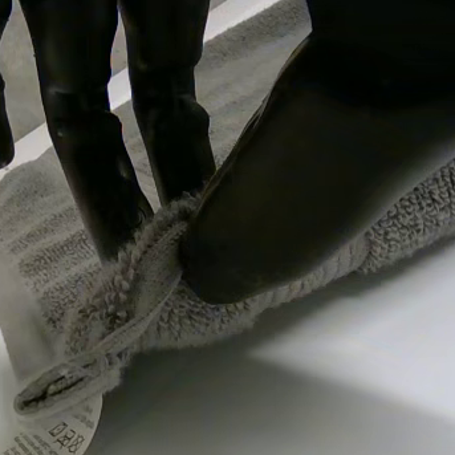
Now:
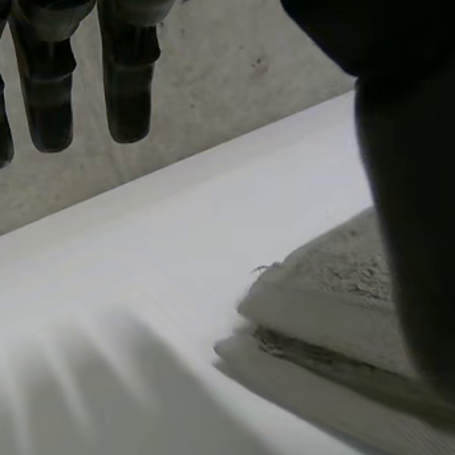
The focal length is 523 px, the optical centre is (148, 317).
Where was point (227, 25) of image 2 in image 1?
out of view
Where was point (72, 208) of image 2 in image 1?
out of view
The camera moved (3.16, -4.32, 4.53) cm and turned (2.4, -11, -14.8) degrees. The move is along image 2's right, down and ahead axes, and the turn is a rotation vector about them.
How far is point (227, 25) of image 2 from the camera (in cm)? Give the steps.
Same point in image 1: out of view, so can't triangulate
Depth ≈ 62.3 cm
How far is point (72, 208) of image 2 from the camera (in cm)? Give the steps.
Same point in image 1: out of view, so can't triangulate
Depth ≈ 59.1 cm
